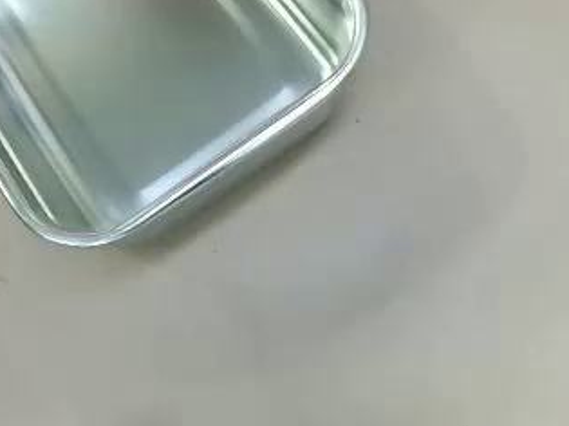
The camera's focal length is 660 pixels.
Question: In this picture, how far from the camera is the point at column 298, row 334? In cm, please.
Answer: 23.4 cm

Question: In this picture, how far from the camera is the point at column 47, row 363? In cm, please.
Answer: 23.7 cm

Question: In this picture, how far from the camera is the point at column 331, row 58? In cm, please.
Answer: 24.7 cm

